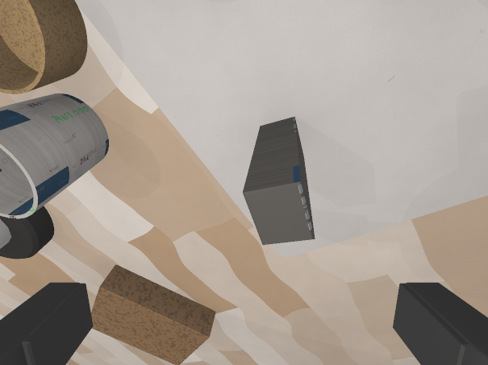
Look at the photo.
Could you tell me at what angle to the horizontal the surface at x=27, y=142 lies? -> 89 degrees
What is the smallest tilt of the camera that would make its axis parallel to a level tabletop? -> 57 degrees
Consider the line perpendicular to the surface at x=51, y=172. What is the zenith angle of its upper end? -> 89 degrees
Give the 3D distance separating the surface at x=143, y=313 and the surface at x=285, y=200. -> 8 inches
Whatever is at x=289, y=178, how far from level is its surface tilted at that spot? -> 90 degrees
